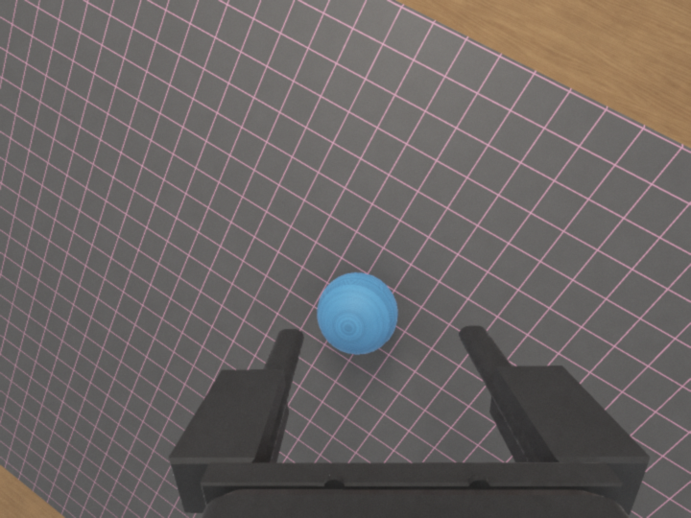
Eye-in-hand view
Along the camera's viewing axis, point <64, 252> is 31.4 cm out.
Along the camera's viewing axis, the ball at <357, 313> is 19.5 cm out.
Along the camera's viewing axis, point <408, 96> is 21.7 cm out.
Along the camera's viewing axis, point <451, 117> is 21.3 cm out.
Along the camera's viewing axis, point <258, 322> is 27.6 cm out.
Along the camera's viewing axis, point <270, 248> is 26.1 cm out.
